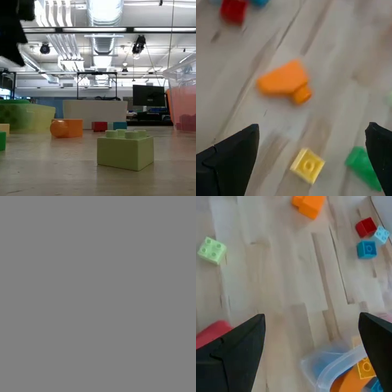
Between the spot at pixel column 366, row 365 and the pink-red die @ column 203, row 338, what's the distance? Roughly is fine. approximately 24 cm
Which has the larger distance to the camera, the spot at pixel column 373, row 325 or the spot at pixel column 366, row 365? the spot at pixel column 366, row 365
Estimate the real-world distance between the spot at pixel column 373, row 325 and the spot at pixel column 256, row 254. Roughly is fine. approximately 27 cm
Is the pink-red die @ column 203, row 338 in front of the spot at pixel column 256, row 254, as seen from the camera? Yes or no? yes
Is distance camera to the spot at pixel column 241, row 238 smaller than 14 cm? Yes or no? no
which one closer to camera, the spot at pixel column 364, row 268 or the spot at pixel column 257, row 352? the spot at pixel column 257, row 352
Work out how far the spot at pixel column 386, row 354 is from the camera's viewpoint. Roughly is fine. approximately 8 cm
